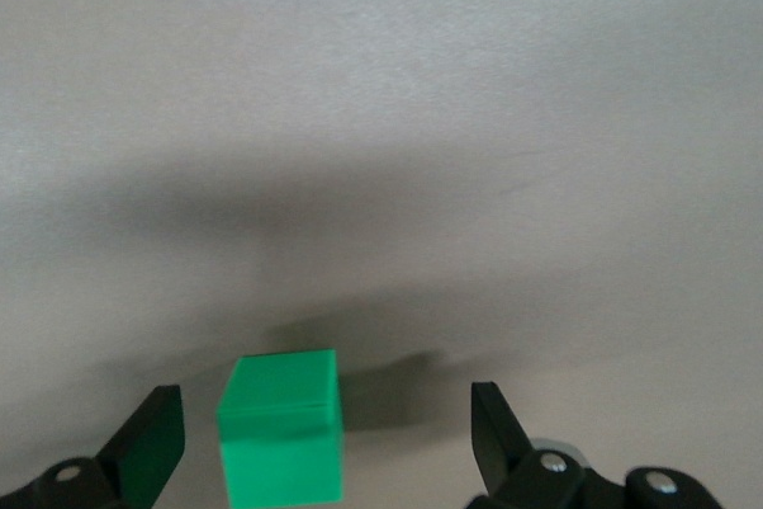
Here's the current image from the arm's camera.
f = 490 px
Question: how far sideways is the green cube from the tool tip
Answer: Left by 0.5 in

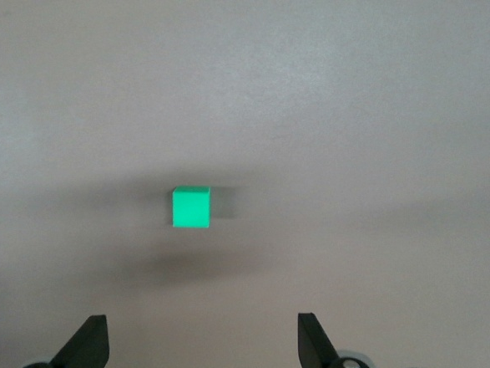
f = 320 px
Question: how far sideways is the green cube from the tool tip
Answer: Left by 0.8 in

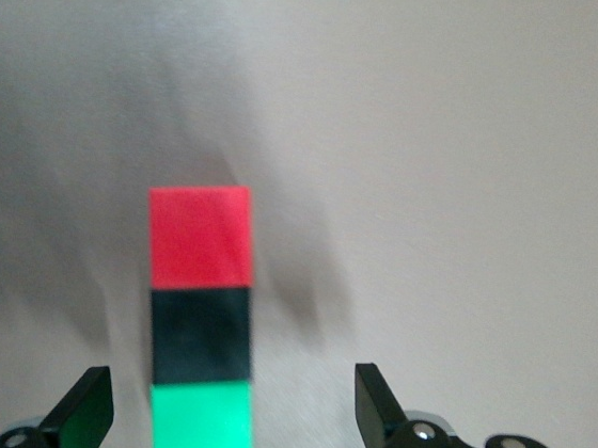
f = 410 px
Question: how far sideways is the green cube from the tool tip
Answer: Left by 0.4 in

